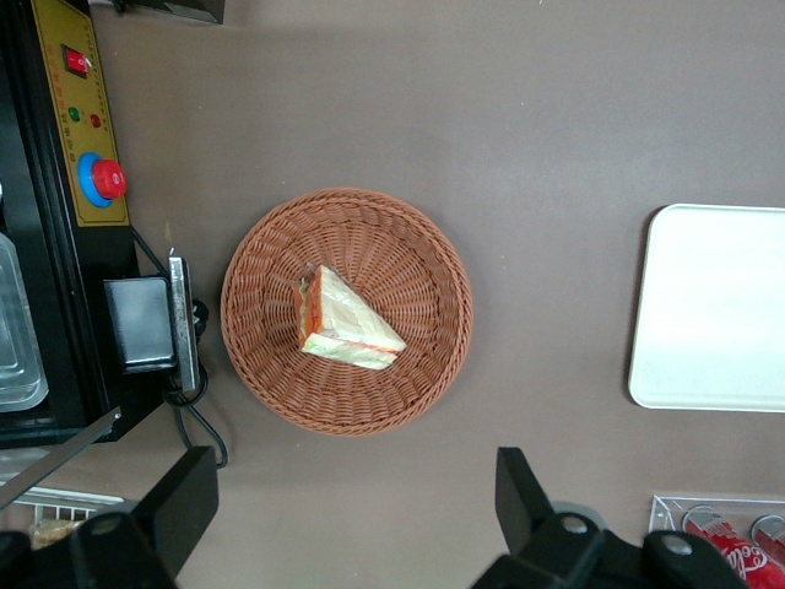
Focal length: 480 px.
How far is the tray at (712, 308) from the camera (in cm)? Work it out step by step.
Real span ≈ 26.6 cm
Opposite edges: (705, 409), (712, 205)
Apparent span = √((712 - 705)² + (409 - 205)²) = 204 px
Distance = focal length · real span / apparent span = 480 · 26.6 / 204 = 62.6 cm
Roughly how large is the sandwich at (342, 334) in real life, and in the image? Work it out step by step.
Real span ≈ 13.0 cm
Opposite edges: (299, 293), (378, 368)
Apparent span = √((378 - 299)² + (368 - 293)²) = 109 px
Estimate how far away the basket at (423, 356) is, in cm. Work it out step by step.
Real span ≈ 28.9 cm
Opposite edges: (221, 312), (471, 312)
Apparent span = 471 - 221 = 250 px
Distance = focal length · real span / apparent span = 480 · 28.9 / 250 = 55.5 cm
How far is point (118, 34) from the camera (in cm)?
54.7
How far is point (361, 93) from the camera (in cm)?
56.0
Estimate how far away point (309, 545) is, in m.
0.67
